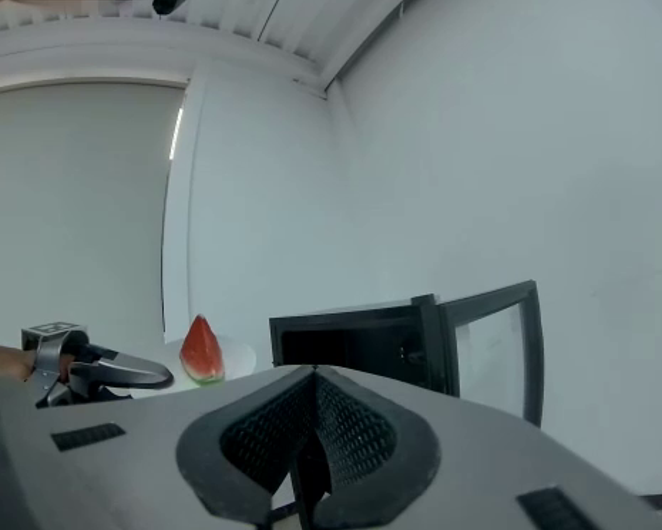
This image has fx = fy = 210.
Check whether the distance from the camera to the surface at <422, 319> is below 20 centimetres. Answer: no
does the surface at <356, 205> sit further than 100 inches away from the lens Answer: no
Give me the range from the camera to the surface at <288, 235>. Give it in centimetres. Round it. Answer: 103 centimetres
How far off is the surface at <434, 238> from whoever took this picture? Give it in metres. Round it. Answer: 0.94 metres
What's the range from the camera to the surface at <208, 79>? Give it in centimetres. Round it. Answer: 95 centimetres
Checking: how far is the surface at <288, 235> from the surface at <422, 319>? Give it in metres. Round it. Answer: 0.82 metres
